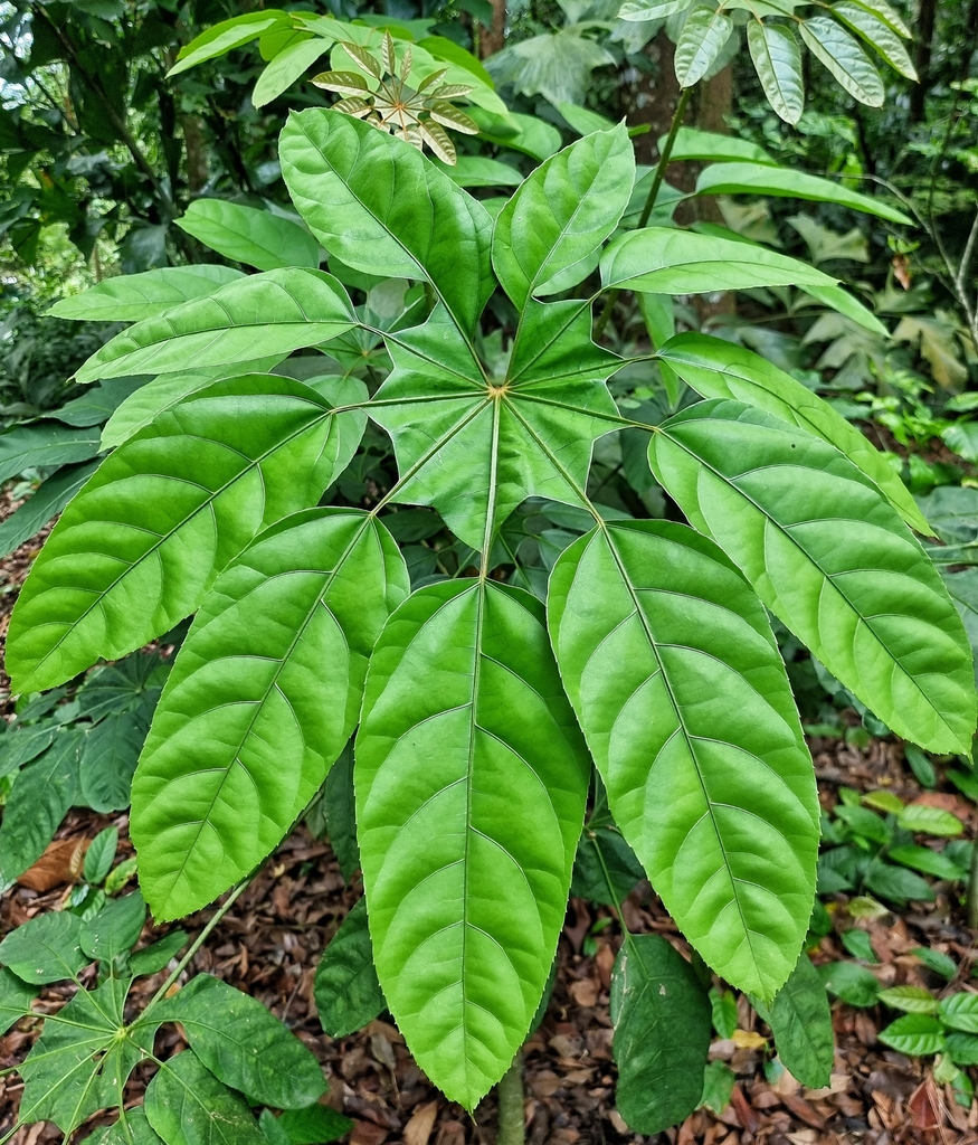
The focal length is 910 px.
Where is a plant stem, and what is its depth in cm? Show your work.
Pixel: (649, 197)
Opposite edges: (597, 339), (691, 87)
Size in the image = √((691 - 597)² + (339 - 87)²) = 269 px
Real size ≈ 15.1 cm
Depth = focal length × real size / size in the image = 910 × 15.1 / 269 = 51.1 cm
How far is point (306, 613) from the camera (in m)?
0.329
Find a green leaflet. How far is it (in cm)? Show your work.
Pixel: (466, 823)
Opposite edges: (466, 1103), (471, 580)
Size in the image = √((471 - 466)² + (1103 - 580)²) = 523 px
Real size ≈ 17.6 cm
Depth = focal length × real size / size in the image = 910 × 17.6 / 523 = 30.6 cm
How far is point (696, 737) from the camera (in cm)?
30.9
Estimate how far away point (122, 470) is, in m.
0.341
